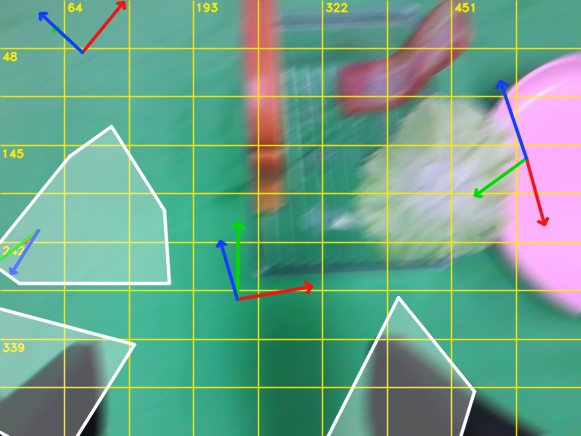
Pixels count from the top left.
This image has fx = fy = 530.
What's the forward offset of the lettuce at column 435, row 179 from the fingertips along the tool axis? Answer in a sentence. The forward offset of the lettuce at column 435, row 179 from the gripper's fingertips along the approach axis is 250 mm.
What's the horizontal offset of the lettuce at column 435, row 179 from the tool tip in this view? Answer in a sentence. The lateral move that lines the hand up with the lettuce at column 435, row 179 is 141 mm to the right.
